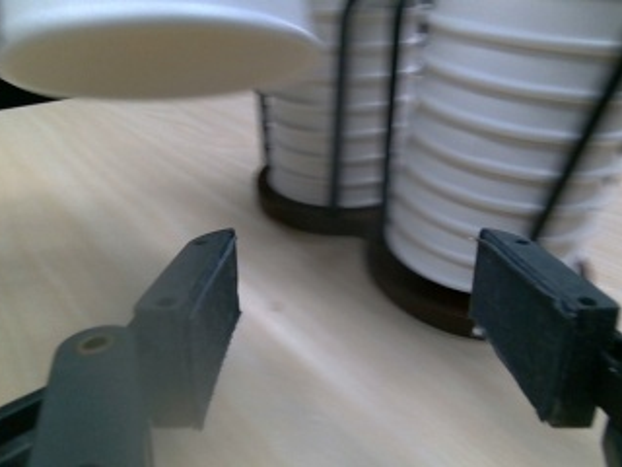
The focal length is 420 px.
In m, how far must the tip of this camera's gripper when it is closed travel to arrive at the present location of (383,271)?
0.088

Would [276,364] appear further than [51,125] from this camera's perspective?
No

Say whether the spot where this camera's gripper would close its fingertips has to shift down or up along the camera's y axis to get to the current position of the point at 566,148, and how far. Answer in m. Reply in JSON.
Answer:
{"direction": "up", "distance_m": 0.034}

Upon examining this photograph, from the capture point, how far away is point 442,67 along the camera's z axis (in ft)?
0.490

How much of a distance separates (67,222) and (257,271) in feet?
0.400

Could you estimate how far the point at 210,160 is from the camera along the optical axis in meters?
0.324

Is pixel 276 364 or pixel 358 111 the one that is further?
pixel 358 111

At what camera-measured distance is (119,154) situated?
0.331 meters

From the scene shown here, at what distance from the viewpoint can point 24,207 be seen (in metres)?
0.260

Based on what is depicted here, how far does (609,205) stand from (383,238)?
0.584ft

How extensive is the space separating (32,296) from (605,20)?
241 millimetres

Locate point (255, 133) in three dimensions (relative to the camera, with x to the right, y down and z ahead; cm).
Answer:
(-4.9, -8.9, 37.7)

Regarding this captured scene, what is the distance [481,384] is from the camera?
0.157 m

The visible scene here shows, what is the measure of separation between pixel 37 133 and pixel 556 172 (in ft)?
1.291

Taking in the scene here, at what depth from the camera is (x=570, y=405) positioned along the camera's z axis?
72 mm

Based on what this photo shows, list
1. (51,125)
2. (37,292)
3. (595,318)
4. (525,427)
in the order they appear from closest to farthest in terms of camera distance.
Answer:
(595,318) < (525,427) < (37,292) < (51,125)

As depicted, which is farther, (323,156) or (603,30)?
(323,156)

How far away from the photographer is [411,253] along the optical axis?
0.185 meters

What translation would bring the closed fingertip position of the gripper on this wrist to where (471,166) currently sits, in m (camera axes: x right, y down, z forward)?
(0.047, -0.031, 0.039)

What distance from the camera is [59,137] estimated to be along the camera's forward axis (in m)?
0.360

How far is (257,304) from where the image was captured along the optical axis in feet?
0.628

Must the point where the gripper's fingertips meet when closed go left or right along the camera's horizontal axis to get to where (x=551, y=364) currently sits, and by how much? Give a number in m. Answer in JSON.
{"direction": "right", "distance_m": 0.031}

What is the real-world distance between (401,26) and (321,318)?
0.123 m

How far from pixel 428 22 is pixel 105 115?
1.144 ft

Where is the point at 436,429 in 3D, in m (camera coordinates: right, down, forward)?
(0.042, 0.066, 0.141)

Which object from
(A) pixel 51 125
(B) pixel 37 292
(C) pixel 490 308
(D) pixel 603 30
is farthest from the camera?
(A) pixel 51 125

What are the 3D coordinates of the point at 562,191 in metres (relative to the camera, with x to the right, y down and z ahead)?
(0.085, -0.014, 0.141)
